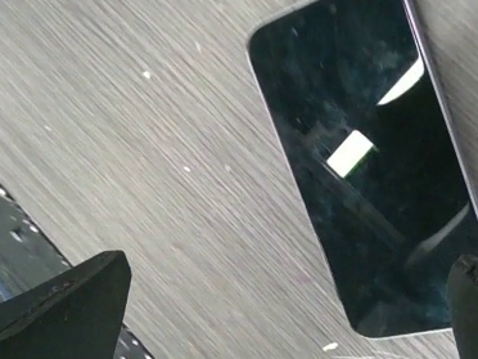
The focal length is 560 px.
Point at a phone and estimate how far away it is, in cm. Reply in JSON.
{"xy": [339, 59], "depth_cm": 22.1}
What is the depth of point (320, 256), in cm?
25.9
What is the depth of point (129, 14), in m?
0.267
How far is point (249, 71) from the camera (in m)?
0.249
